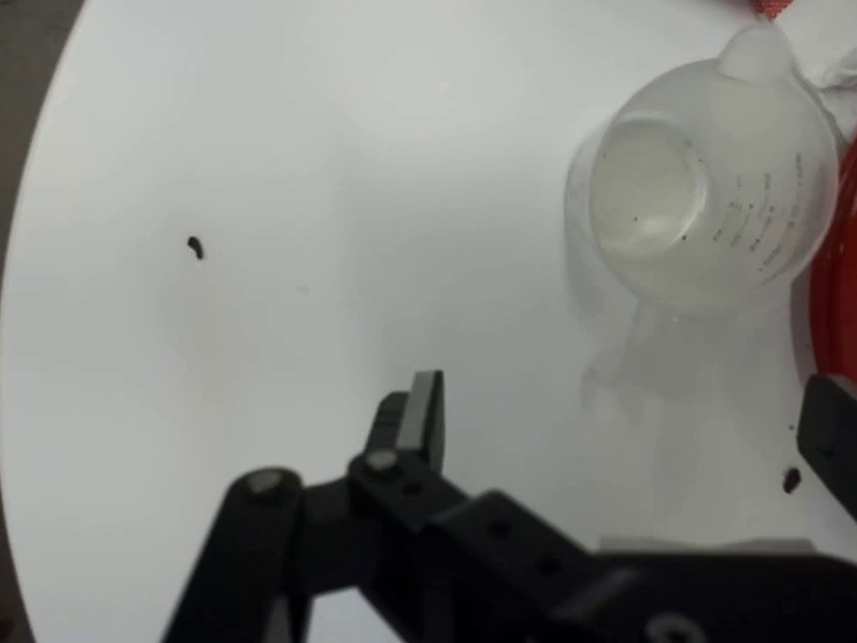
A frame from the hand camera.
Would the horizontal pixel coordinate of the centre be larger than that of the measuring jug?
no
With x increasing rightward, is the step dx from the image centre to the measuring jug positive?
yes
